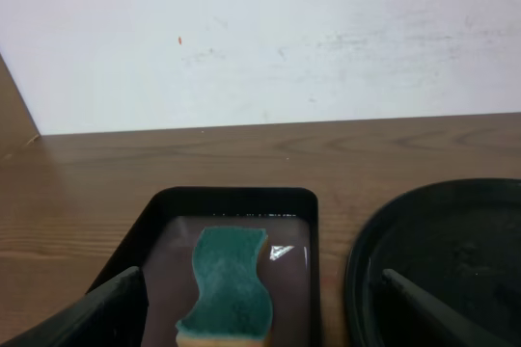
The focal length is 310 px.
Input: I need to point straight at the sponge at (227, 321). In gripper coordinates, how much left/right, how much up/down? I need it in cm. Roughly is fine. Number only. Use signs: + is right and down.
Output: [-2, 13]
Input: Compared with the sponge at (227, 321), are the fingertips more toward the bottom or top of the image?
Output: top
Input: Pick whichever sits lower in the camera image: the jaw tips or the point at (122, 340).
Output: the point at (122, 340)
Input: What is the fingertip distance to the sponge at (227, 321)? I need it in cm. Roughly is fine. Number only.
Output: 16
